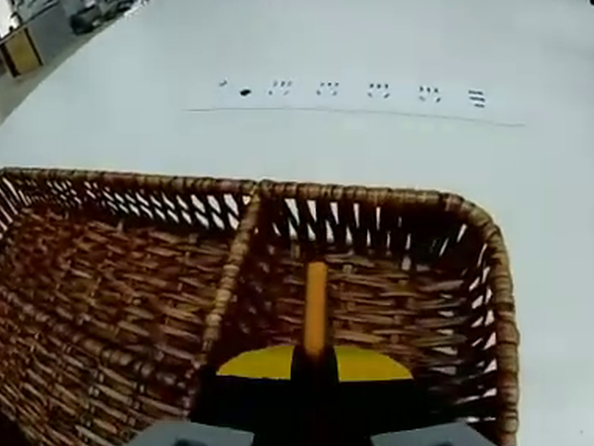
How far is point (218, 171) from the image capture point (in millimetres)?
223

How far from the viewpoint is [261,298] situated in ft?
0.48

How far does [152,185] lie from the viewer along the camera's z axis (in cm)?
15.3

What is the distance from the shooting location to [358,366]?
93 millimetres

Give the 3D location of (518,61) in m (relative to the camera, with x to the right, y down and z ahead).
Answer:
(0.243, -0.173, 0.270)

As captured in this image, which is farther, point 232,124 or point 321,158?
point 232,124

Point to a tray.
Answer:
(72, 302)

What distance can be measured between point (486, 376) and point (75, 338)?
8.02 inches

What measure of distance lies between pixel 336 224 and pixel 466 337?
0.08 meters

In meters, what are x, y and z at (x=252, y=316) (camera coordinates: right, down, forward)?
(-0.019, 0.041, 0.139)

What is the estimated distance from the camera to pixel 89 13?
142.10 inches

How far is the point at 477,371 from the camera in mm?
110

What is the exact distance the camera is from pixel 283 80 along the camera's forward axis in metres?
0.28

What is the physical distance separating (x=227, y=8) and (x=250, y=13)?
7.4cm

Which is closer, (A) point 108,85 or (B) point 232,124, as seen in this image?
(B) point 232,124

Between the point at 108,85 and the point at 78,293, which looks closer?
the point at 78,293

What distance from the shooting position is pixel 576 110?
0.712 ft

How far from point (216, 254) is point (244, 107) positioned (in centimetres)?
14.6

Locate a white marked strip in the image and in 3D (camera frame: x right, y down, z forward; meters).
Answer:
(354, 94), at (0.047, -0.106, 0.256)
